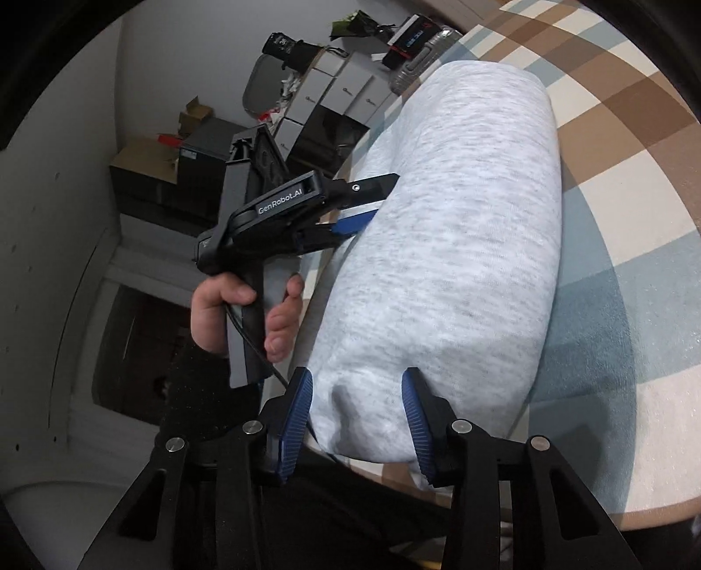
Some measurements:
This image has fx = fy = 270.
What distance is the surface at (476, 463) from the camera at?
6.4 centimeters
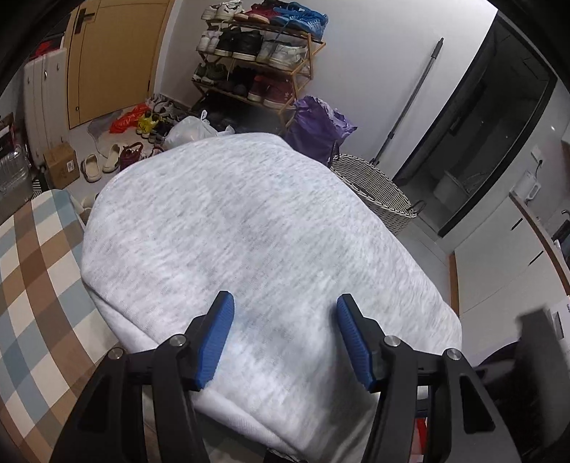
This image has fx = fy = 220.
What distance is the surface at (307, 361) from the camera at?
9.5 centimeters
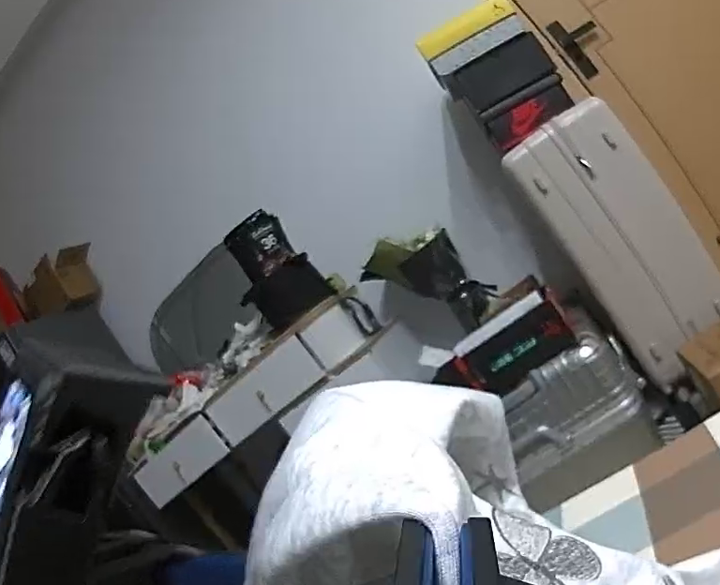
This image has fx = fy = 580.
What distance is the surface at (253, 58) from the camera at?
185.2 centimeters
